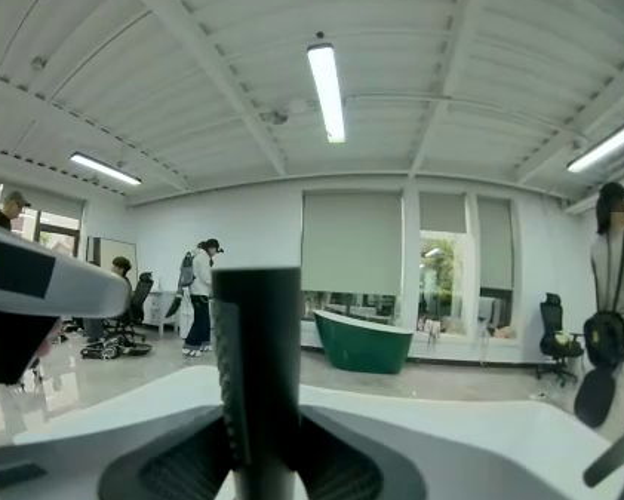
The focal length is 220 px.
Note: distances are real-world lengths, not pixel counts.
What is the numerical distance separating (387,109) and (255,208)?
2403 millimetres

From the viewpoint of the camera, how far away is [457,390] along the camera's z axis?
1.93m

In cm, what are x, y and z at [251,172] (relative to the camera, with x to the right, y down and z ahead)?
(-94.9, -128.3, 357.6)

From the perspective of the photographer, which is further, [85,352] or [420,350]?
[420,350]

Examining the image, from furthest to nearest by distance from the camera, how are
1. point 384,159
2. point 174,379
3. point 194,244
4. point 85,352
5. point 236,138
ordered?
point 194,244 → point 384,159 → point 236,138 → point 85,352 → point 174,379

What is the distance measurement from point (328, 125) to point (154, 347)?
3392 mm

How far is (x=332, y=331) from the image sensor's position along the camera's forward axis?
8.294 ft

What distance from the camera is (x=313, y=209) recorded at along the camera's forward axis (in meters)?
3.67

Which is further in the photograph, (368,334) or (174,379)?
(368,334)

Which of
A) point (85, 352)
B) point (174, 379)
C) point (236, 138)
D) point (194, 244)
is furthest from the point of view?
point (194, 244)

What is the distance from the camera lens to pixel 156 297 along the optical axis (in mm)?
3290

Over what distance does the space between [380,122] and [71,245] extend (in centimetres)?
564.6

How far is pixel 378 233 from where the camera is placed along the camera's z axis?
3.44m

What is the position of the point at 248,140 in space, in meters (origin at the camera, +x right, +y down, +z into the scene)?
(-0.791, -1.486, 2.852)

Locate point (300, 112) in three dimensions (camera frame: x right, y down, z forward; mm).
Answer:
(-73, -1337, 2090)

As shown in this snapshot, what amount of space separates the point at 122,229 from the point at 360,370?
17.322ft

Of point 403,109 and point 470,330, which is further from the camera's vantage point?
point 470,330

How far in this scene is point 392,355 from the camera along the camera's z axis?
236.6cm

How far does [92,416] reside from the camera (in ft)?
0.97

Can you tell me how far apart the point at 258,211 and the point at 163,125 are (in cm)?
191.5

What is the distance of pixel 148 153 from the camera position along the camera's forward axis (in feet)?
9.17

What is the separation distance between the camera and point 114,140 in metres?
2.26

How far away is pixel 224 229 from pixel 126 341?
2408mm
